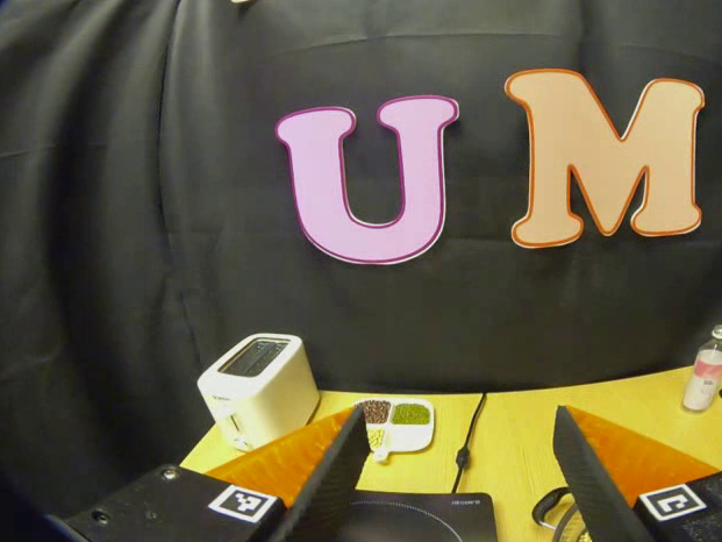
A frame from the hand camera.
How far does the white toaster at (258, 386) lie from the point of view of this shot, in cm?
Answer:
51.7 centimetres
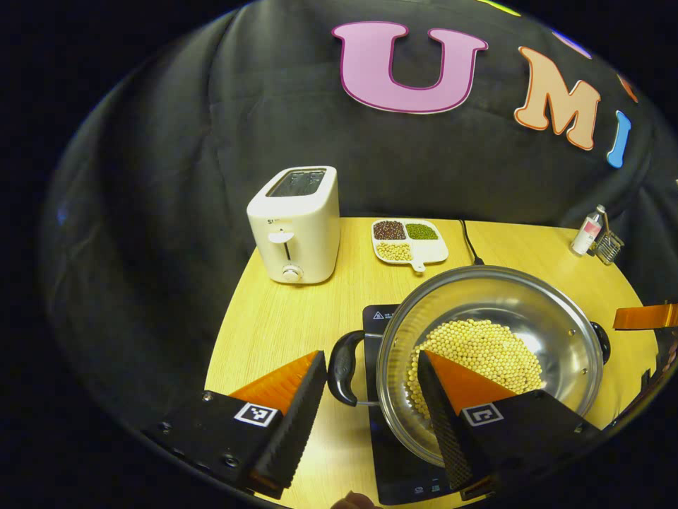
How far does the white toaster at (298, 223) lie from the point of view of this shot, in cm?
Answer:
29.5 centimetres
